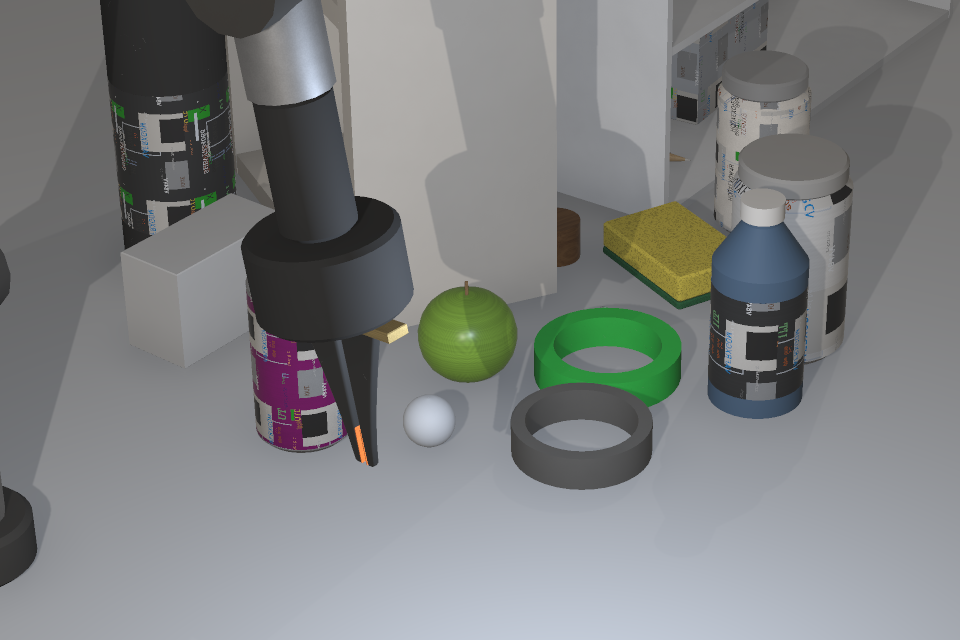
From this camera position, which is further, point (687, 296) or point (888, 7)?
point (888, 7)

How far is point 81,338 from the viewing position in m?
1.858

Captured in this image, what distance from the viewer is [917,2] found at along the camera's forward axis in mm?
2338

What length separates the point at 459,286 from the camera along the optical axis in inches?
73.48

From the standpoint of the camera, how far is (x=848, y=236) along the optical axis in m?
1.778

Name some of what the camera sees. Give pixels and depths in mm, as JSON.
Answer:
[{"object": "box", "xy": [191, 282], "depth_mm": 1794}]

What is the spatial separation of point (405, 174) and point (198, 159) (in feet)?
0.569

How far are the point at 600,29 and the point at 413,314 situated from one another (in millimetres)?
272

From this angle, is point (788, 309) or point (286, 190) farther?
point (788, 309)

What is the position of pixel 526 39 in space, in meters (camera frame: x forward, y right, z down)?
(1.790, 0.033, -0.196)

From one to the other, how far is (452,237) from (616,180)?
0.209m

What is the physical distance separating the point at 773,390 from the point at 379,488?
0.279 metres

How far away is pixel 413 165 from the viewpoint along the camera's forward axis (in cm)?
180.2

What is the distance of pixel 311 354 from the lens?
1681 millimetres

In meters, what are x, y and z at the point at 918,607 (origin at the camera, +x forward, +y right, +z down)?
(1.563, 0.268, 0.176)

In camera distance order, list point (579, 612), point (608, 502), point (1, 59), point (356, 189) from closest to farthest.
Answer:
point (579, 612) < point (608, 502) < point (356, 189) < point (1, 59)

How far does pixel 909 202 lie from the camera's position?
2.018 metres

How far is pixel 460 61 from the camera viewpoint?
1.777m
